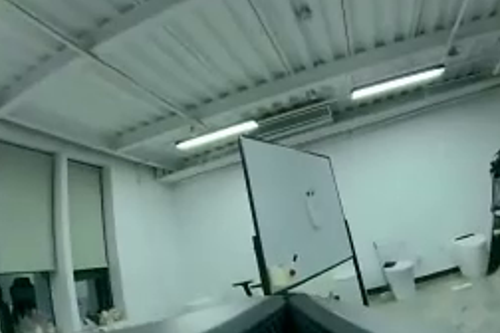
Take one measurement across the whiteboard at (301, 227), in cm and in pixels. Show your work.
True span ≈ 90.0 cm
Opposite edges: (286, 148), (311, 278)
Span in the image = √((311 - 286)² + (278 - 148)²) = 132 px
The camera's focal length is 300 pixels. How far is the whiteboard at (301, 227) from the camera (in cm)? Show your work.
Distance from the camera = focal length · true span / span in the image = 300 · 90.0 / 132 = 204.5 cm
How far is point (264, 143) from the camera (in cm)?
192.1
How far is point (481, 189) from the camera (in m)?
4.14
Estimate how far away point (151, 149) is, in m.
4.69
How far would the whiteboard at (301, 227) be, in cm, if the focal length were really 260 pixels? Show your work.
Distance from the camera = focal length · true span / span in the image = 260 · 90.0 / 132 = 177.3 cm
